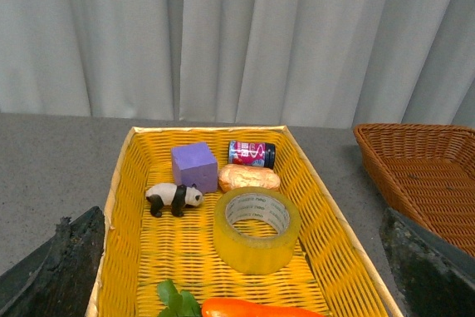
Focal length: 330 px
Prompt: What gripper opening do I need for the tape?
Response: 4.1 inches.

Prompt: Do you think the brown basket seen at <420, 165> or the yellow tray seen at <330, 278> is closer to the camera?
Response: The yellow tray.

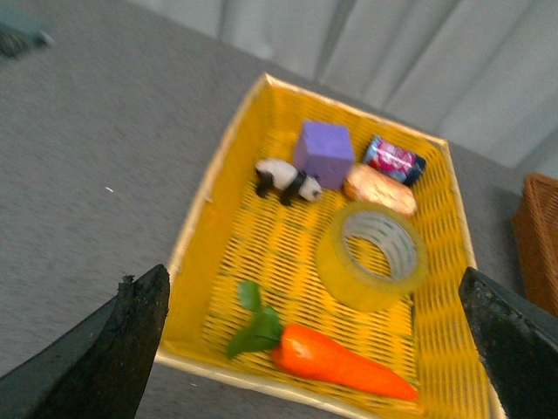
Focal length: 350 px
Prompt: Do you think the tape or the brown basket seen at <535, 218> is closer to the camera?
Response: The tape.

